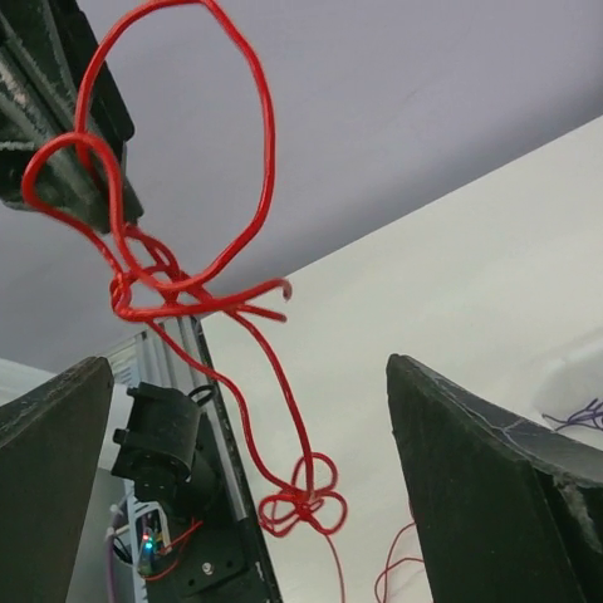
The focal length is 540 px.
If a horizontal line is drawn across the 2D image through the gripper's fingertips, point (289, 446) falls below it.
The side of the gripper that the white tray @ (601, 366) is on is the right.
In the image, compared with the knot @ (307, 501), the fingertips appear higher.
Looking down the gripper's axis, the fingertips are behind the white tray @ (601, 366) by 15.8 centimeters.
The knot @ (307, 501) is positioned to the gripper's right.
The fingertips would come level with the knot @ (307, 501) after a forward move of 9.8 centimeters.
